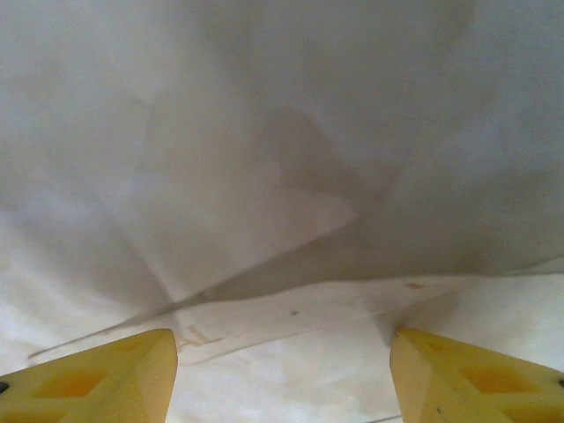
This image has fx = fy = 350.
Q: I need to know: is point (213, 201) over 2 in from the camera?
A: yes
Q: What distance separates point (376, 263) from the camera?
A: 7.5 cm
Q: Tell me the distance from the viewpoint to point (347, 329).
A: 9.2 cm
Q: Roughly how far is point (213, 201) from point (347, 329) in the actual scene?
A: 5.1 cm
